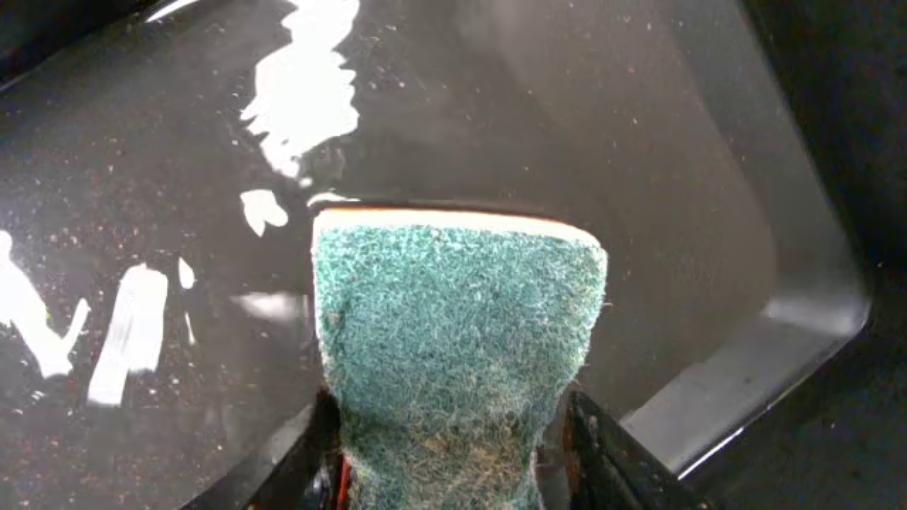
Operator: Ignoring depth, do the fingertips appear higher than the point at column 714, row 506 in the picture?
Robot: yes
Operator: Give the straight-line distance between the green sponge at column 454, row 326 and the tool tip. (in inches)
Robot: 0.8
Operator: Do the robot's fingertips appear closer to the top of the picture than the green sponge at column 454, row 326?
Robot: no
